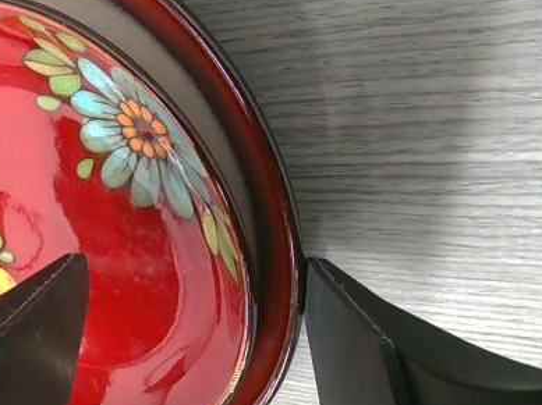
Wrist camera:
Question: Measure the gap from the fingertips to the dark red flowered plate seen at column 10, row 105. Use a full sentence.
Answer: The distance from the fingertips to the dark red flowered plate seen at column 10, row 105 is 74mm.

